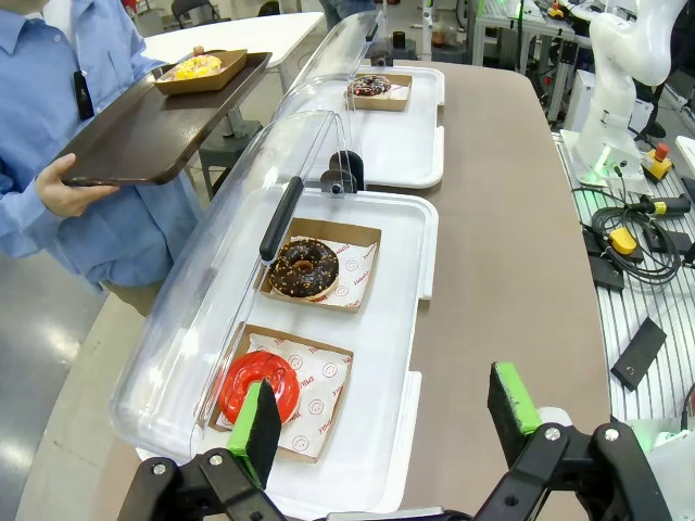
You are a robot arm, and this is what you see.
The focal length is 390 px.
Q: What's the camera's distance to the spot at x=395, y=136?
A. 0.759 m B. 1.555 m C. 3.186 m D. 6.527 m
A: A
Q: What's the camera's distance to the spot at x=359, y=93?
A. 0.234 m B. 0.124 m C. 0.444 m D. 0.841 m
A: D
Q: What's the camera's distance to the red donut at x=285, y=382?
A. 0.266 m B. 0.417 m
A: B
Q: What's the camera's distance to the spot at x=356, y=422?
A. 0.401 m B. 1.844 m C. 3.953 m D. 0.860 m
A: A
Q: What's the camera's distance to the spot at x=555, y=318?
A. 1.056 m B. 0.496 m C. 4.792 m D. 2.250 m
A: B
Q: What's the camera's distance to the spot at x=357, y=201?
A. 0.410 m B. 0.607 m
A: B
